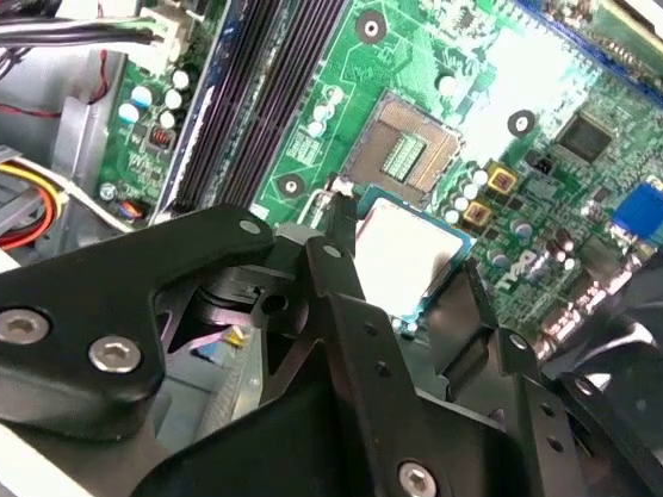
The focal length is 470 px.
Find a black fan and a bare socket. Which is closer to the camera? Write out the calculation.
Black fan: at (657, 371), depth ≈ 16.2 cm
Bare socket: at (403, 148), depth ≈ 20.8 cm
Comparison: 16.2 < 20.8
Closer to the camera: black fan
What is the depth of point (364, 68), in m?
0.19
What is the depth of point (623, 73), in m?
0.18
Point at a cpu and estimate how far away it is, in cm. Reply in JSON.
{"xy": [403, 253], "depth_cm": 14.7}
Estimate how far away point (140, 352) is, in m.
0.07
